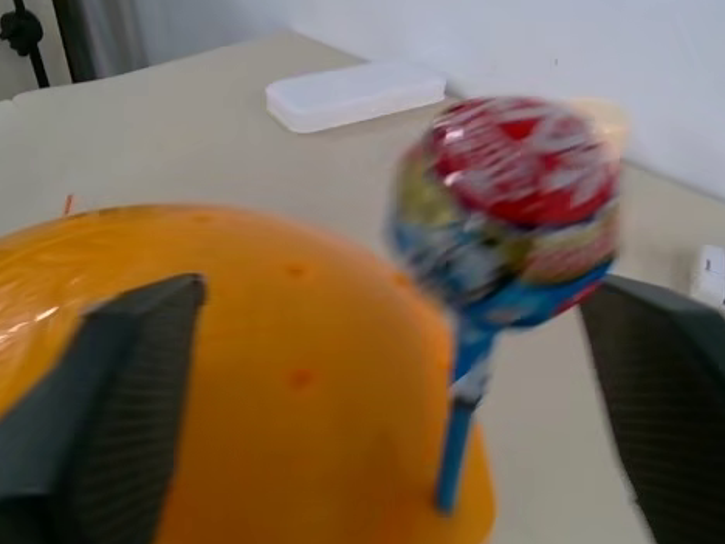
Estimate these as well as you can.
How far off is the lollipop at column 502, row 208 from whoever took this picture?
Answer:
The lollipop at column 502, row 208 sits about 7.4 centimetres away.
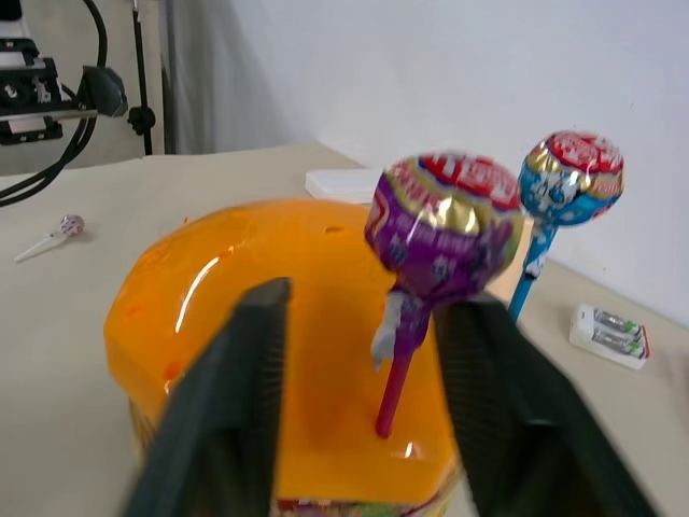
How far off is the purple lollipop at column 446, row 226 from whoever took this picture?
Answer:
The purple lollipop at column 446, row 226 sits about 6.7 centimetres away.
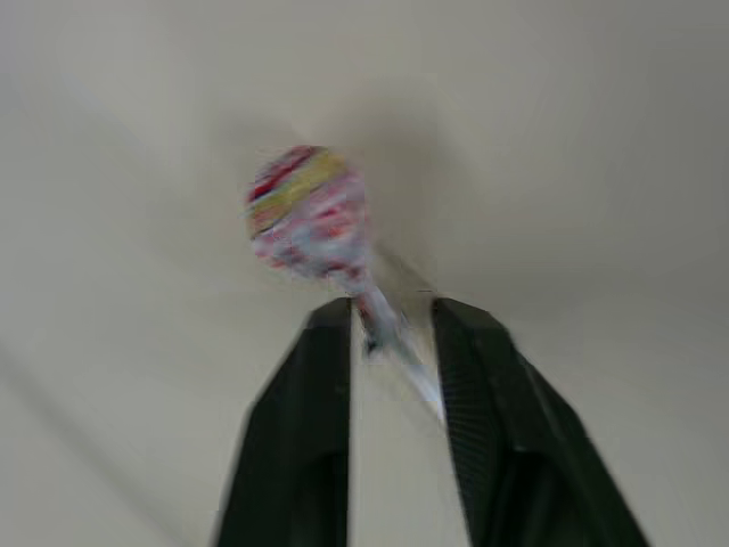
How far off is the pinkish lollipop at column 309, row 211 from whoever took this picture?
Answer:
The pinkish lollipop at column 309, row 211 sits about 8.9 centimetres away.
